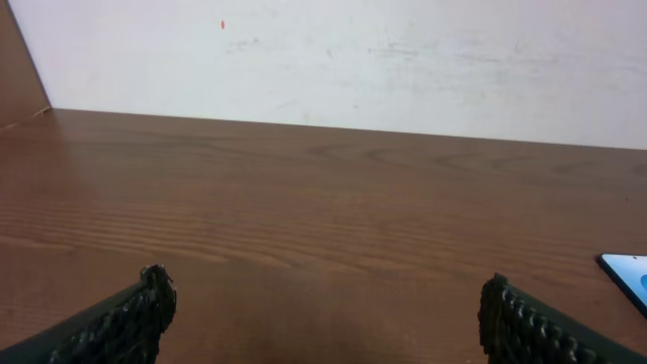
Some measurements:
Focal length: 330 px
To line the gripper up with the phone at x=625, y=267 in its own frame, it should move 30cm to the right and 15cm down.
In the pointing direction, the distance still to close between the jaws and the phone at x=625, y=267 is 19cm.
